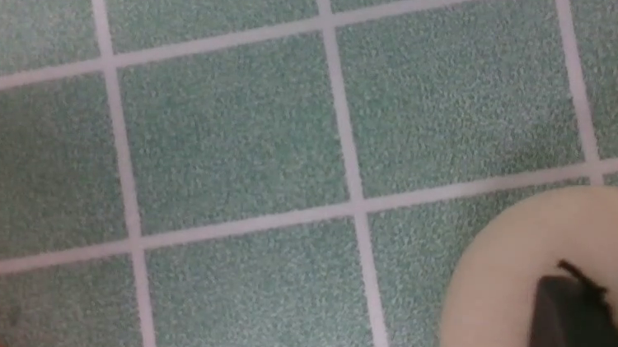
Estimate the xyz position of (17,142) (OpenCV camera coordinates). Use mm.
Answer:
(-58, -6, 151)

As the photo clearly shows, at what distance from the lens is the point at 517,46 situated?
138 millimetres

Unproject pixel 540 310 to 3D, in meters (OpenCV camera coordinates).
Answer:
(0.034, 0.020, 0.110)

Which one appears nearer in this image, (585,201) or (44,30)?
(585,201)

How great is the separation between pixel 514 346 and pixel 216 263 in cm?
5.9

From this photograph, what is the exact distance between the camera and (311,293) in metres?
0.142

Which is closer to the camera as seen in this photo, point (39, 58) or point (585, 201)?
point (585, 201)

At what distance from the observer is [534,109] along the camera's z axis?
0.137 metres

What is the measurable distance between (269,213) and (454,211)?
35 millimetres

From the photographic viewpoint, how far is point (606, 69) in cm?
13.6

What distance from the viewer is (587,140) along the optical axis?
0.136 meters

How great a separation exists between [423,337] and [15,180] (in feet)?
0.281

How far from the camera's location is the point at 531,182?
0.450 feet

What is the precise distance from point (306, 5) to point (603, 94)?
0.059m

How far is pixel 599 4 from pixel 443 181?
4.4 centimetres

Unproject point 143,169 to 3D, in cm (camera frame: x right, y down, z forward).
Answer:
(-3.2, -0.1, 14.7)

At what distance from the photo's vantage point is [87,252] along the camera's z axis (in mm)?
148

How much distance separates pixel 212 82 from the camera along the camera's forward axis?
146 mm

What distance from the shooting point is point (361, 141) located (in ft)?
0.465

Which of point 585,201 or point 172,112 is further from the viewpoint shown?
point 172,112
